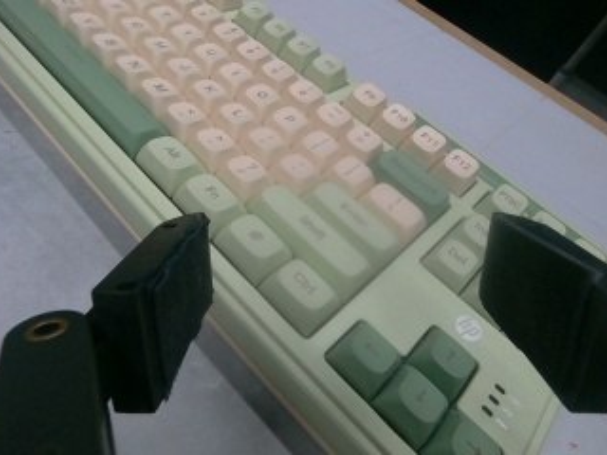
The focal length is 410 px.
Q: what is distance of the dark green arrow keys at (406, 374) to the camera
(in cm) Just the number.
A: 12.2
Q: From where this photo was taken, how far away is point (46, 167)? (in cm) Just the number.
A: 17.0
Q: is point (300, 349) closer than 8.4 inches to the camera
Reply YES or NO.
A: YES.
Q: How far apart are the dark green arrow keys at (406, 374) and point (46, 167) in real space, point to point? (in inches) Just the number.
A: 6.3
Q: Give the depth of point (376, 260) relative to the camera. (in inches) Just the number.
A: 5.8
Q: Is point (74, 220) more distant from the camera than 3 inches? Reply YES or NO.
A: YES.
